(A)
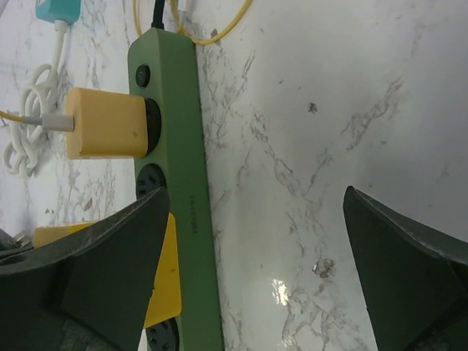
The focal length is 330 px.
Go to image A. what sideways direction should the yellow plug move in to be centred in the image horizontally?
Right
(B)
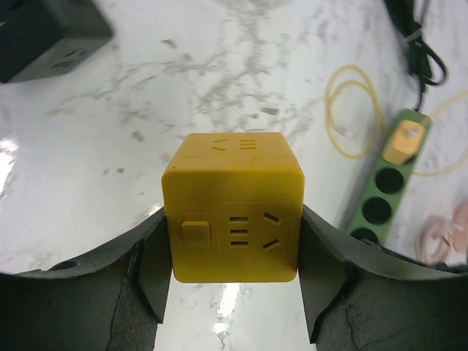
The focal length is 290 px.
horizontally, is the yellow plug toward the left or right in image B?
Right
